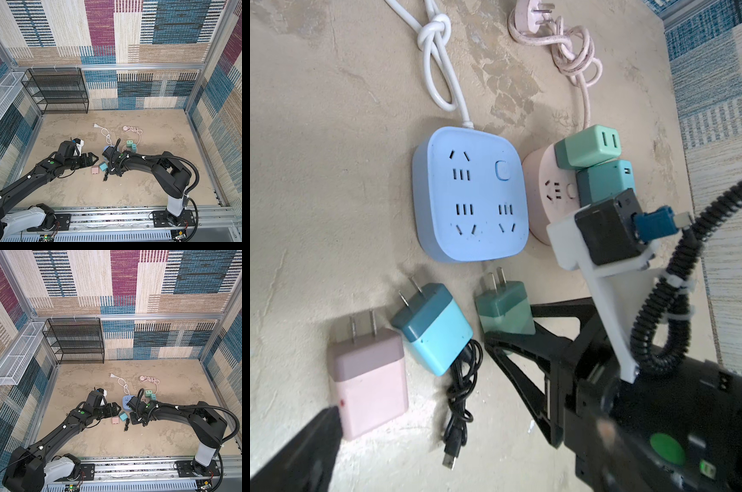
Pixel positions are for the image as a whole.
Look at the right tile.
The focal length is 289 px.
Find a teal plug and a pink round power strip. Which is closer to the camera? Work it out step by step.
Teal plug: pixel (432, 329), depth ≈ 19.2 cm
Pink round power strip: pixel (546, 190), depth ≈ 27.5 cm
Depths: 19.2 < 27.5
Closer to the camera: teal plug
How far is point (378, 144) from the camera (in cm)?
21.7
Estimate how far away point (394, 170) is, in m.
0.221
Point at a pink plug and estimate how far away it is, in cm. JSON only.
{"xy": [370, 374], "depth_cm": 16.7}
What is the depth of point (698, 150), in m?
0.617
